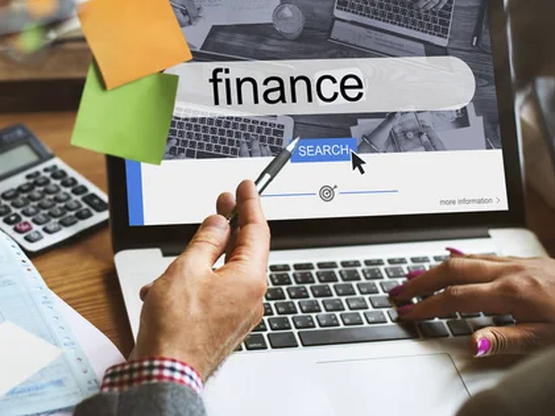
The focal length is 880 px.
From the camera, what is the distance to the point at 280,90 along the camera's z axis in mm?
935

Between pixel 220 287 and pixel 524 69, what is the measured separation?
0.30 meters

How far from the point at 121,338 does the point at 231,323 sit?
0.51ft

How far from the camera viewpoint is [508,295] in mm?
851

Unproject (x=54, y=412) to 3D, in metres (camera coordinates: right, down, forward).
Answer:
(-0.18, 0.17, 0.72)

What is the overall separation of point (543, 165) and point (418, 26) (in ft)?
0.85

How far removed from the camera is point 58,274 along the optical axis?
3.00ft

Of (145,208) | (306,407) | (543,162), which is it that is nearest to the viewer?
(306,407)

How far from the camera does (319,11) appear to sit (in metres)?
0.94

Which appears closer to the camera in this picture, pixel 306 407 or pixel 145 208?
pixel 306 407

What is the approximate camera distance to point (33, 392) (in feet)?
2.38

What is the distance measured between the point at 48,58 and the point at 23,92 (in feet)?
0.18

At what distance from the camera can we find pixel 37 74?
112 cm

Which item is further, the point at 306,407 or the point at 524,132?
the point at 524,132

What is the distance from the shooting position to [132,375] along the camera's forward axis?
0.65 meters

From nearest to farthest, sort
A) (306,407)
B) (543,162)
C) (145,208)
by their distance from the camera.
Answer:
1. (306,407)
2. (145,208)
3. (543,162)

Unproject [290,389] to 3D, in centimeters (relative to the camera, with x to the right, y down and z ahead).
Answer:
(1, 16, 77)

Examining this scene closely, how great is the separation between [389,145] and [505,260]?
0.56 ft

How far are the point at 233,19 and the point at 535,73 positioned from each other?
1.46 feet

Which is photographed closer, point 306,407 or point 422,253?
point 306,407

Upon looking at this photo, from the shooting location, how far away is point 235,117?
3.03ft

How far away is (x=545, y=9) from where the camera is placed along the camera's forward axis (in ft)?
1.71

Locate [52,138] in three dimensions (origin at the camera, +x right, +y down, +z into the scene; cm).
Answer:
(-28, -9, 109)
